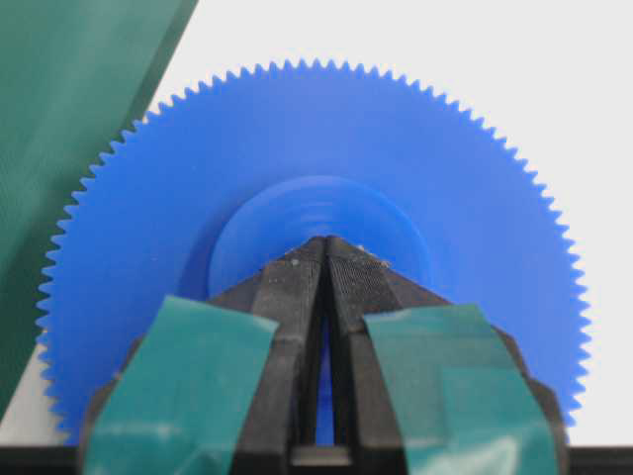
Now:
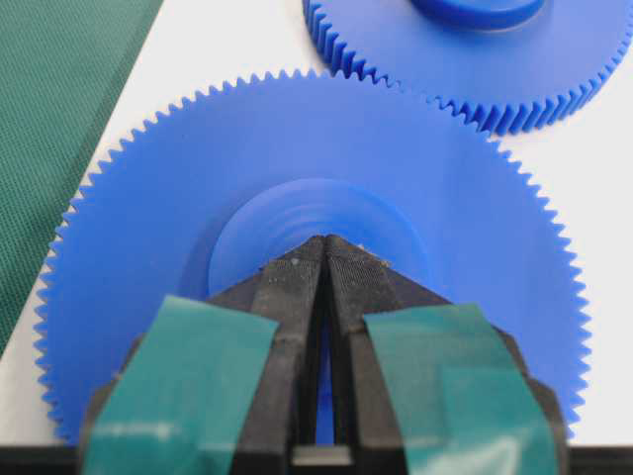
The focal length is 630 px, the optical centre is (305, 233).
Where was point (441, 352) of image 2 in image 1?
on the gripper
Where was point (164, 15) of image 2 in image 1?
out of view
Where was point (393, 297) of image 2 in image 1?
on the gripper
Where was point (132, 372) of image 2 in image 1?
on the gripper
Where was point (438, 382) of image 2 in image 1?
on the gripper
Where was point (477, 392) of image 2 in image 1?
on the gripper
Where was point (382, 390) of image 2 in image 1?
on the gripper
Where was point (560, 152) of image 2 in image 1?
out of view
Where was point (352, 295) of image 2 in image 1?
on the gripper
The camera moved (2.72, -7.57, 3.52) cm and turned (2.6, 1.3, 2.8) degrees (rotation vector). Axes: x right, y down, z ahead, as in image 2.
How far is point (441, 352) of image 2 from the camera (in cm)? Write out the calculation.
Match in image 1: it moves with the camera, so can't triangulate
Depth by eye: about 8.1 cm
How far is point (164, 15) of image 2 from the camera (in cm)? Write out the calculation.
Match in image 1: out of view, so can't triangulate
Depth by eye: about 22.1 cm
